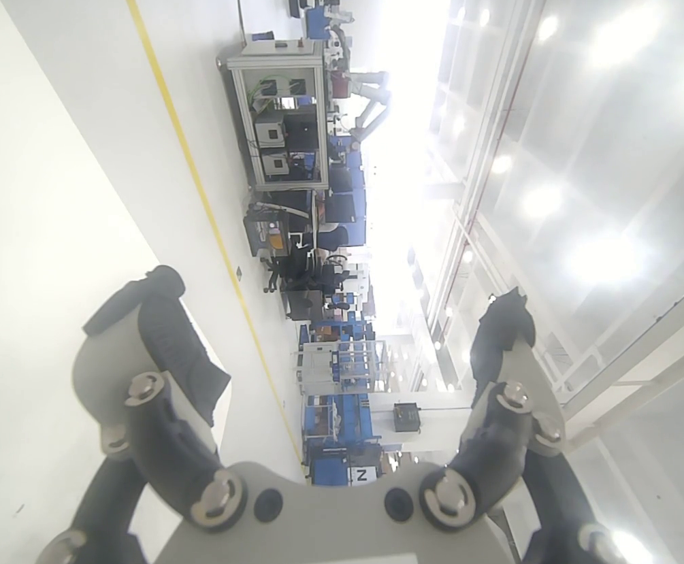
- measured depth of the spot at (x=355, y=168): 13 ft
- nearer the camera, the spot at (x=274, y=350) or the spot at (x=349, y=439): The spot at (x=274, y=350)
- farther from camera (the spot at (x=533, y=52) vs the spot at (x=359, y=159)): The spot at (x=533, y=52)
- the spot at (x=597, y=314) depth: 15 ft
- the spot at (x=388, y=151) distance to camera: 19 ft
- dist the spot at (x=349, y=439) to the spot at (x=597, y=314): 16 ft
